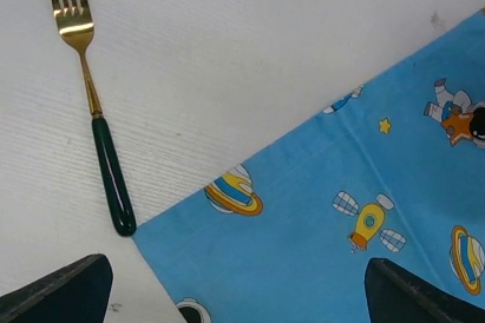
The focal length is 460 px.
In a selfie-style mirrored version of this photo, is the dark green handle on the left side? no
If I crop the image to keep only what lies right of the gripper, will the dark green handle still be in the crop? no
